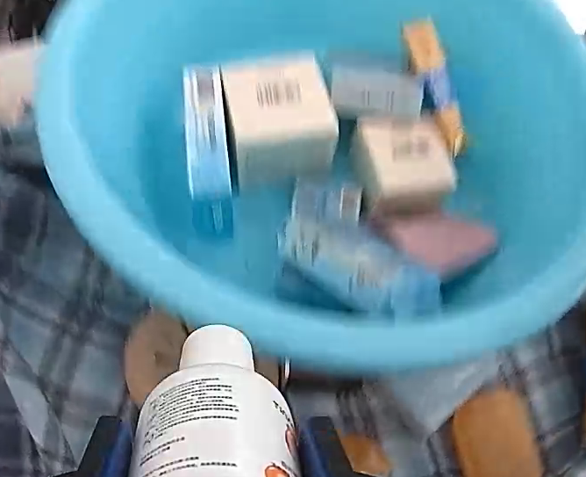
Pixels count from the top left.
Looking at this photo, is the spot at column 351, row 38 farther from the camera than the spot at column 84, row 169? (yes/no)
yes
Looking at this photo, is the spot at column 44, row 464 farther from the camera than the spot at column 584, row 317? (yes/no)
no
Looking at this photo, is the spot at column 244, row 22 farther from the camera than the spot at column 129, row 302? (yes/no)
yes
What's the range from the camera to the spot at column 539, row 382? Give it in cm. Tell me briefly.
That's 28.9 centimeters.
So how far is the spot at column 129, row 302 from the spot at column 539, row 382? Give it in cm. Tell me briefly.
I get 23.6 centimeters.
